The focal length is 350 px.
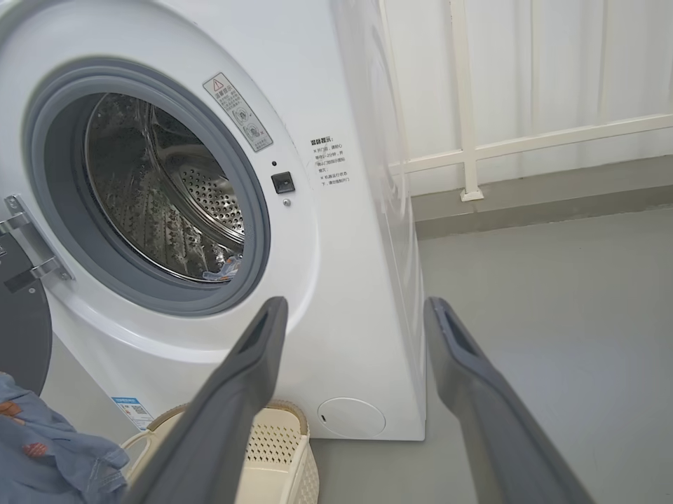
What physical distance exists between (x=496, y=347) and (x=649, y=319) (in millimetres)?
270

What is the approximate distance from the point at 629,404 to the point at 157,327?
0.689 m

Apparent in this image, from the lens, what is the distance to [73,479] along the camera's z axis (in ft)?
0.978

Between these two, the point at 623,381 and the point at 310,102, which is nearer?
the point at 310,102

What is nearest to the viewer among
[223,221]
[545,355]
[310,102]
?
[310,102]

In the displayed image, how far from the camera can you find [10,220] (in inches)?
17.05

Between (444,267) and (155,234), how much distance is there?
2.243ft

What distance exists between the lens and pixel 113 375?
0.565m

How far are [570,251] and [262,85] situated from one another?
85.5 cm

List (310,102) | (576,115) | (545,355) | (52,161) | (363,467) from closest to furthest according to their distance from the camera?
(310,102) → (52,161) → (363,467) → (545,355) → (576,115)

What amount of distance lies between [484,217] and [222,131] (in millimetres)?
841

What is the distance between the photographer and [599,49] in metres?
0.864

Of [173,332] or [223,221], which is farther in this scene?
[223,221]

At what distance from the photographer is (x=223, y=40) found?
0.293 metres

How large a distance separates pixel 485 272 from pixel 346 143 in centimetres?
65.8

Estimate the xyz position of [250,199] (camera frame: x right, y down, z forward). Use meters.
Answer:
(-0.092, -0.056, 0.374)

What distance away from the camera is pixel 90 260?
465 millimetres

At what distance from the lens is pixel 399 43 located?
3.103 feet

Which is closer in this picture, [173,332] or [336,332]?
[336,332]

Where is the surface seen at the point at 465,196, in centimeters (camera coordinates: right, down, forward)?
(39.3, -16.8, 102.3)

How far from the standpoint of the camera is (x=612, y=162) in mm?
1029

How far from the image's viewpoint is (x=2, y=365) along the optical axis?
1.357ft

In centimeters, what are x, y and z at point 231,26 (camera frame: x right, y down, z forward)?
(-8.8, -19.1, 28.7)
